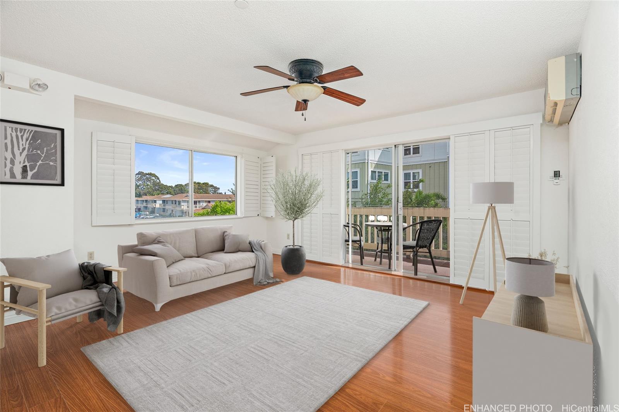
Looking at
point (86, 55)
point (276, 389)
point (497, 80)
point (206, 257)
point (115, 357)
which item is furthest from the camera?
point (206, 257)

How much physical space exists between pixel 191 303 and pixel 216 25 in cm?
292

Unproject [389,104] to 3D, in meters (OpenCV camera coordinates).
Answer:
(1.14, -1.45, 4.22)

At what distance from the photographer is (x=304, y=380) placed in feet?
6.53

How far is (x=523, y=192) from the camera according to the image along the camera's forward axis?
3.76 meters

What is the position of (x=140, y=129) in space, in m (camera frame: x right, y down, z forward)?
(-2.66, -1.21, 4.65)

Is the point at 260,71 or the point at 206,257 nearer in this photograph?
the point at 260,71

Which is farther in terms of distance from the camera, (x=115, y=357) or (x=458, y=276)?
(x=458, y=276)

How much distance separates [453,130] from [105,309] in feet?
15.3

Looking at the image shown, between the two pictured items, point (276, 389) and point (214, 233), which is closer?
point (276, 389)

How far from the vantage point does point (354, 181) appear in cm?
559

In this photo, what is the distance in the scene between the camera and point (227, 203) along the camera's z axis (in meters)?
6.25

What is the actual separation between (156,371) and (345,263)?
3.98 m

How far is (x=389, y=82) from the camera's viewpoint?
3436 millimetres

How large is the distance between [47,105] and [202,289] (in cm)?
257

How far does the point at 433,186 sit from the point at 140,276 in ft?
14.7

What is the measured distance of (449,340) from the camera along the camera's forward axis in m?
2.59

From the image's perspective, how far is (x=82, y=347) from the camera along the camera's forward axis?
2.41m

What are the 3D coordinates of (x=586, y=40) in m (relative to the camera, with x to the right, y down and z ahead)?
(1.99, -1.19, 2.12)

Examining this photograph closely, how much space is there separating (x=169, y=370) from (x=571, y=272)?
12.9ft

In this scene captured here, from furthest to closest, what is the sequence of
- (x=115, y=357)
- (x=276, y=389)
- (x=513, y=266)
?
(x=115, y=357) > (x=276, y=389) > (x=513, y=266)

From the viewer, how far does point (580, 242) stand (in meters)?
2.29

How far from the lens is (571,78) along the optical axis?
8.07 feet
